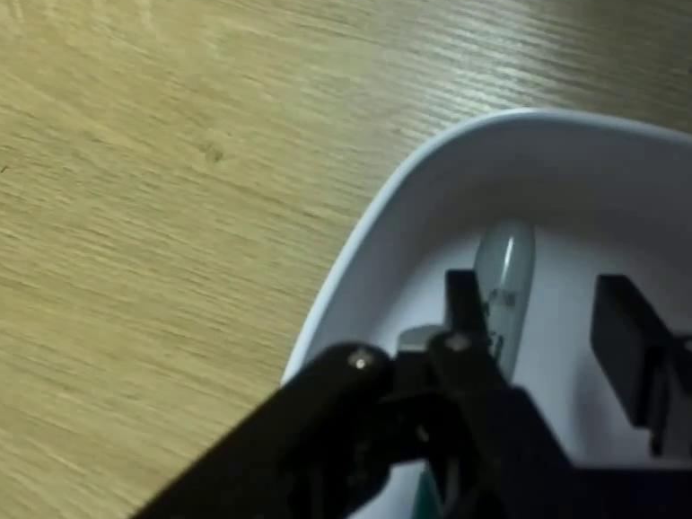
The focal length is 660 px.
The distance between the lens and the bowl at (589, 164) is 7.2 in.
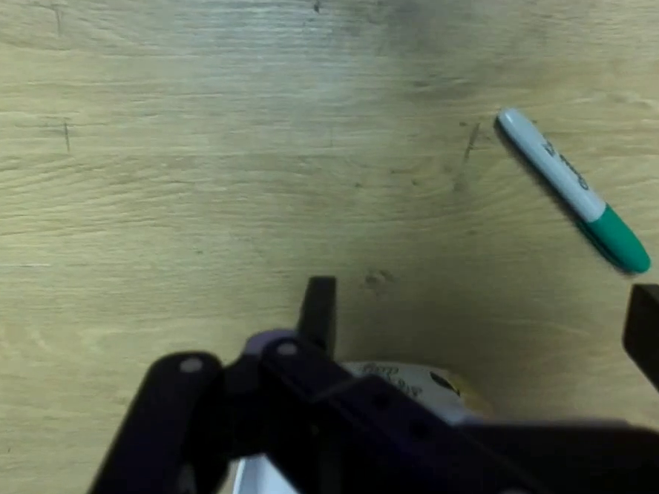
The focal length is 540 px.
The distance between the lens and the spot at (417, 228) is 13.2 in.
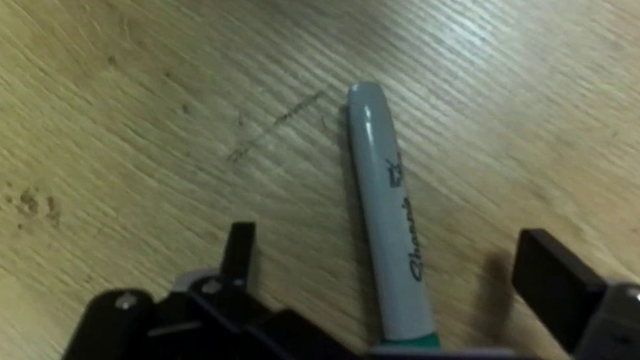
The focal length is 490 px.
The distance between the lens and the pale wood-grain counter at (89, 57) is 7.1 in.
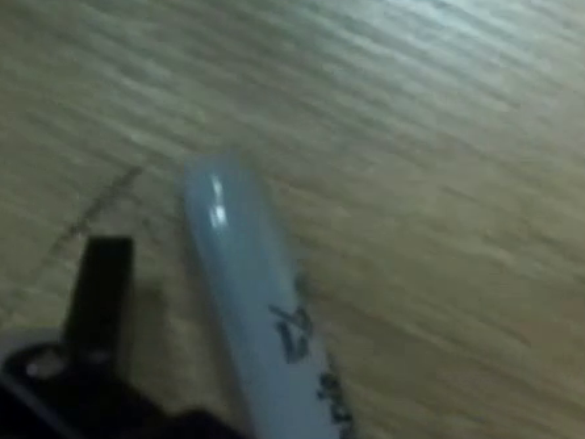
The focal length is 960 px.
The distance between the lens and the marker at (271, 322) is 6.1 in.
